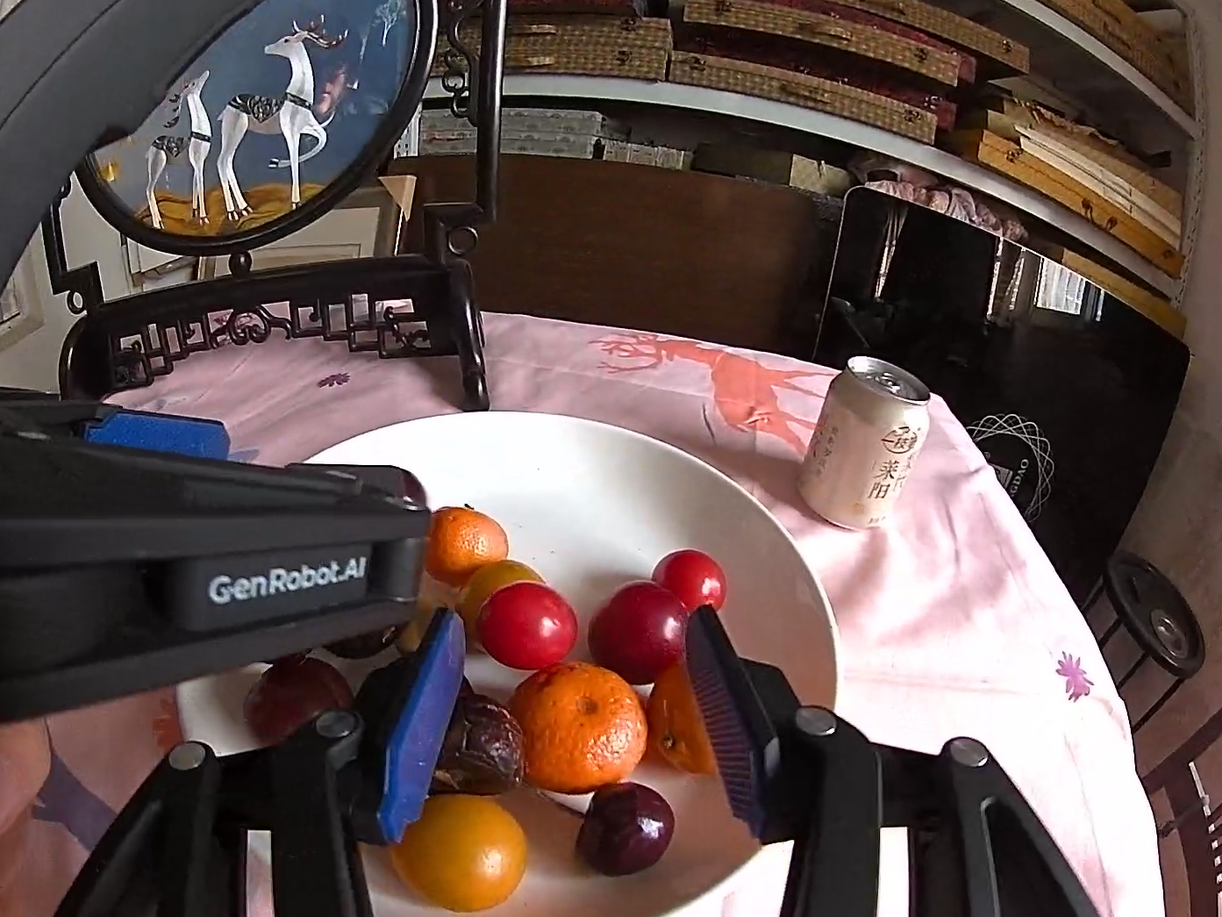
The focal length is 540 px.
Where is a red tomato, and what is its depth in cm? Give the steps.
Position in the image: (525, 628)
Opposite edges: (487, 600), (568, 654)
Span in pixels = √((568 − 487)² + (654 − 600)²) = 97 px
Real span ≈ 3.2 cm
Distance from the camera = focal length × real span / span in pixels = 540 × 3.2 / 97 = 17.8 cm
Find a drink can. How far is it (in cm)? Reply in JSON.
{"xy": [871, 430], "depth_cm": 25.9}
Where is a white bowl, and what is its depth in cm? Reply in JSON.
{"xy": [593, 501], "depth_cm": 27.9}
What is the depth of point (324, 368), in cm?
41.1
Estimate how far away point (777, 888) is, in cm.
13.4
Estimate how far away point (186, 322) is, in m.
0.344
